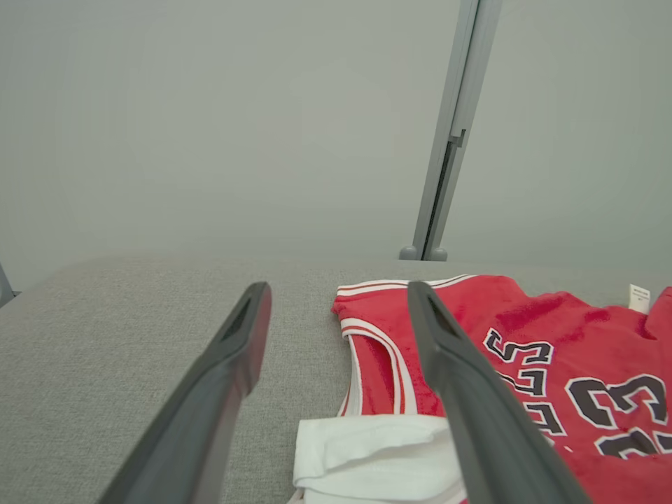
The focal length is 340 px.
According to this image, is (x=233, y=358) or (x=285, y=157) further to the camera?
(x=285, y=157)

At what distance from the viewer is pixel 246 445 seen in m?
0.210

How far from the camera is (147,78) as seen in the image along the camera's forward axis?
2.096 feet

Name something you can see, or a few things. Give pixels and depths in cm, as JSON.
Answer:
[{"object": "jersey", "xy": [570, 379], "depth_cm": 26.0}]

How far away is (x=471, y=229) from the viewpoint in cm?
80.3

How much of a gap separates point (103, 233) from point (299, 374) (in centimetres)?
72.1

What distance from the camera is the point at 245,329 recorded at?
84 millimetres

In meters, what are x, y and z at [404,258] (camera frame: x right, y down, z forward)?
(0.169, 0.017, 0.831)

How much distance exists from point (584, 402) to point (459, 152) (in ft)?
1.908

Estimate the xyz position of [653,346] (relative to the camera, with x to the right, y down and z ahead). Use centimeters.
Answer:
(28.6, 8.5, 28.7)

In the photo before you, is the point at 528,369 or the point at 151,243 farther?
the point at 151,243

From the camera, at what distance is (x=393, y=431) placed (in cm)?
18.5

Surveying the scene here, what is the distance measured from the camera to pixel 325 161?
2.367ft

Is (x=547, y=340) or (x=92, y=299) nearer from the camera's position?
(x=547, y=340)

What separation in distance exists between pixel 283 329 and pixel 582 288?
382mm

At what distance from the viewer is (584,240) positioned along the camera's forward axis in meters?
0.822

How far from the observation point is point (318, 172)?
0.730 m
